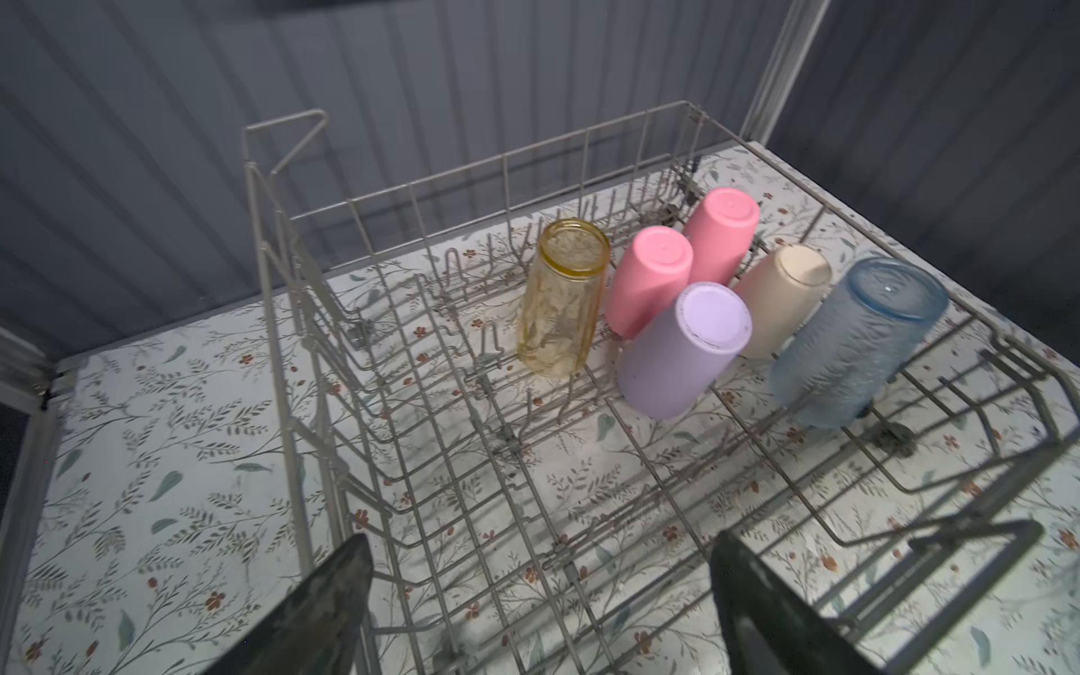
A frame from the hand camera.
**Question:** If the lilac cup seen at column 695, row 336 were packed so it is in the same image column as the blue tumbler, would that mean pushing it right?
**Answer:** yes

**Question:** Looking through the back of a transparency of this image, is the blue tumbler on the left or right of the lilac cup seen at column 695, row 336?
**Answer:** left

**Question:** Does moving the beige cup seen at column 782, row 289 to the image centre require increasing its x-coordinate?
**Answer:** no

